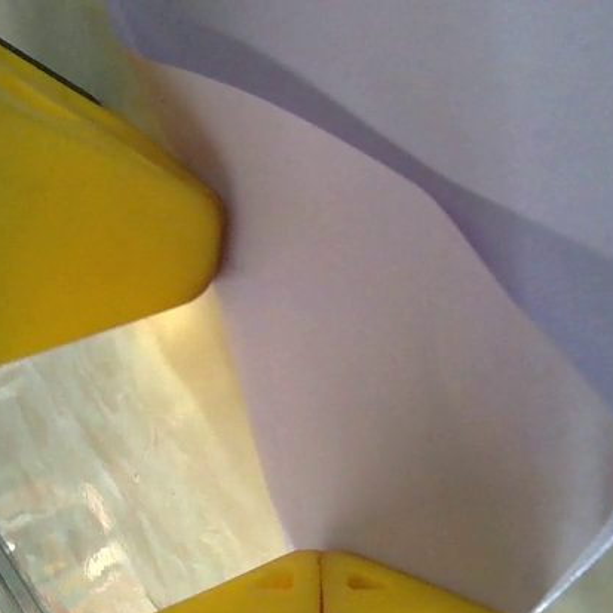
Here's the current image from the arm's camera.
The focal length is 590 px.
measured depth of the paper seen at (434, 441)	7 centimeters
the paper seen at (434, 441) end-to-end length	8 centimeters
